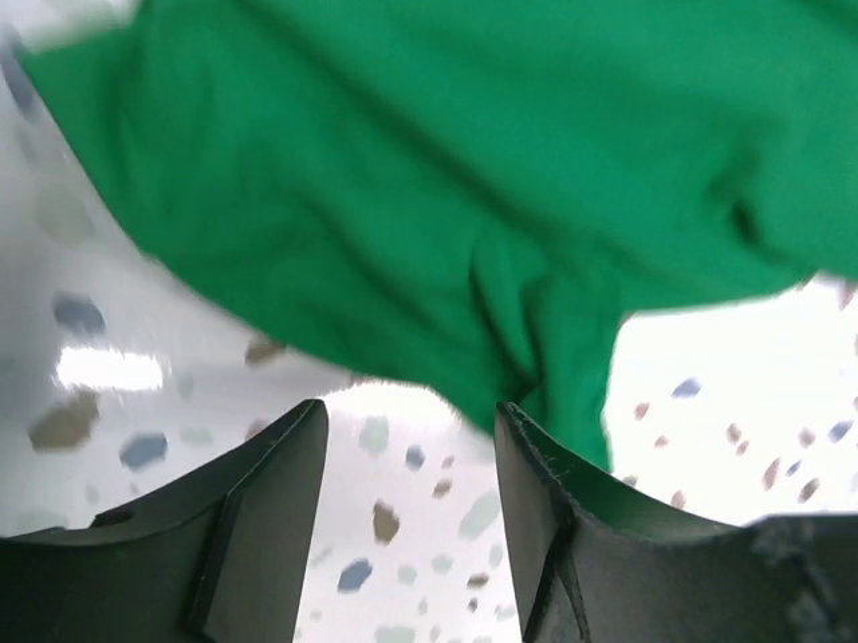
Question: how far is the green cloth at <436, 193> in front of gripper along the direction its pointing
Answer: 3.3 inches

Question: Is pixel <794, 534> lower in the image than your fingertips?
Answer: yes

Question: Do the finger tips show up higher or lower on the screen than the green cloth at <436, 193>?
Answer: lower

